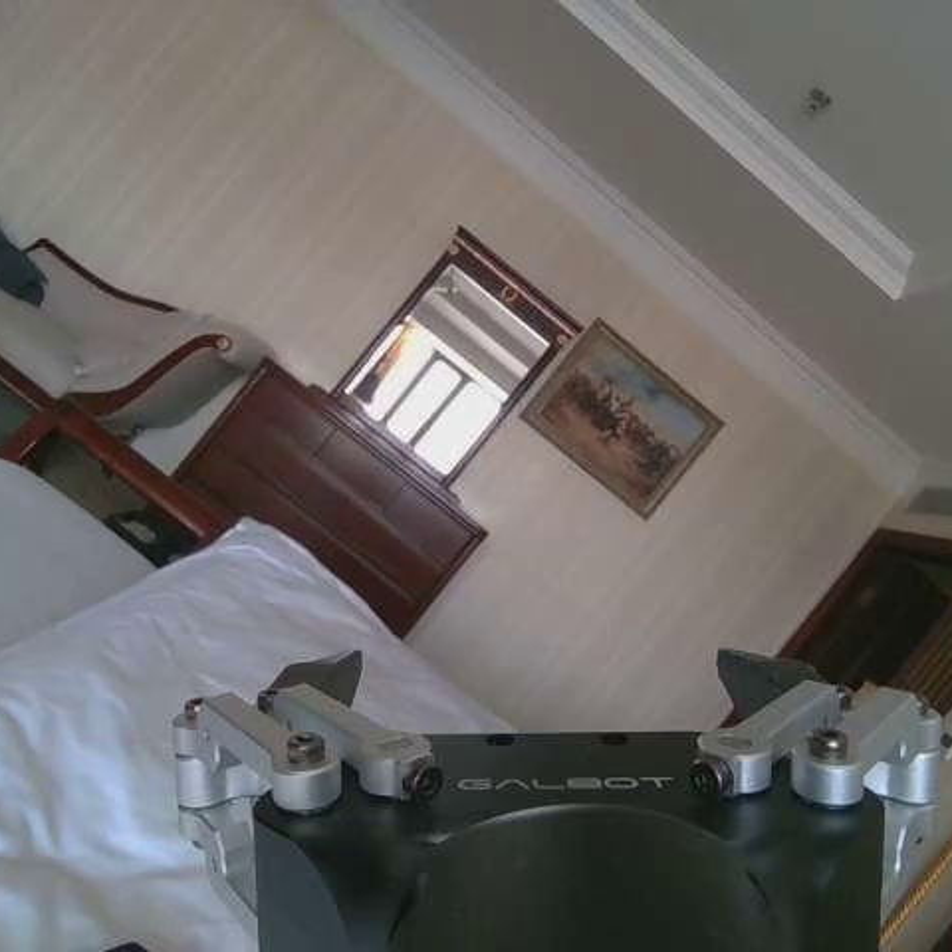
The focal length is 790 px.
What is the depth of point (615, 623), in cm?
379.9
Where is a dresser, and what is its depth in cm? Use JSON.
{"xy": [290, 457], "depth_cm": 317.9}
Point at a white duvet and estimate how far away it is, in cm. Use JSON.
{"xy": [22, 828], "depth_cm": 54.5}
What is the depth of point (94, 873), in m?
0.560
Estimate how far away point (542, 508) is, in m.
3.744
